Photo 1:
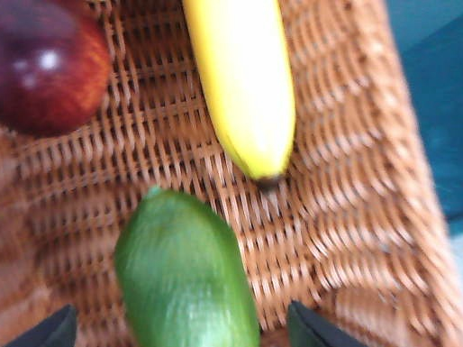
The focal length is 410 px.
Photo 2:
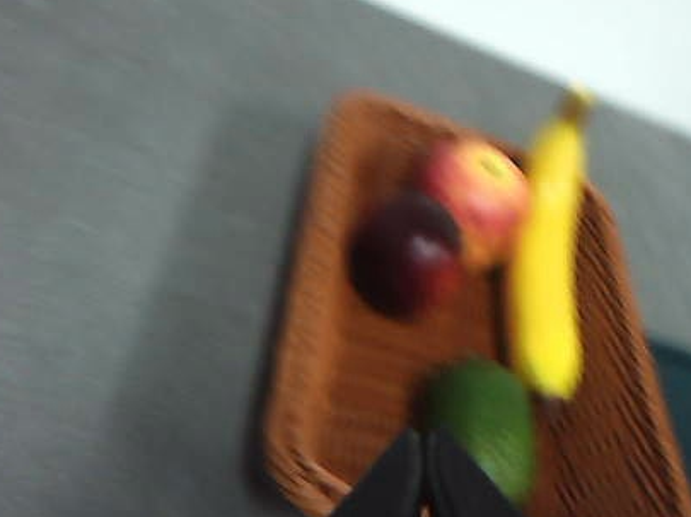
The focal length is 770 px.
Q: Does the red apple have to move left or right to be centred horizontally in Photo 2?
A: left
